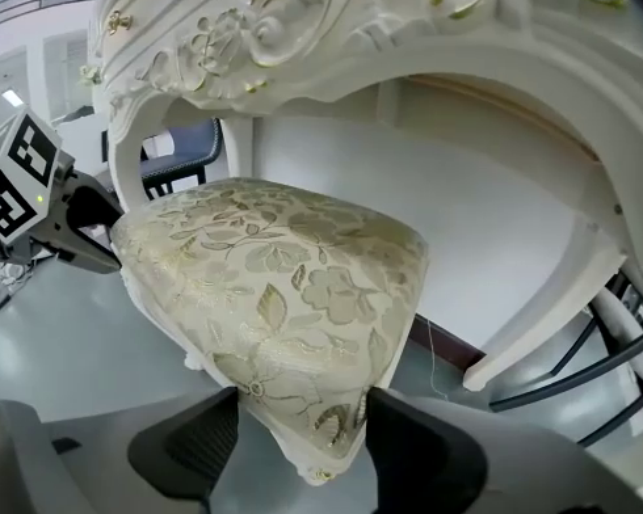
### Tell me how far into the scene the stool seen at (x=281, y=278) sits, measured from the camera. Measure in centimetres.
Maybe 12 centimetres.

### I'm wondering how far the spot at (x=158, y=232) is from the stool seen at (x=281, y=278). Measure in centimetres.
Best guess: 12 centimetres.

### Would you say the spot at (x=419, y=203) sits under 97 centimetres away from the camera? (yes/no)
Yes

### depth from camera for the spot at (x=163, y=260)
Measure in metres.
Its depth is about 0.12 metres.

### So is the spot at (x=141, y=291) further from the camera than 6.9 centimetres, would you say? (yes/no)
Yes

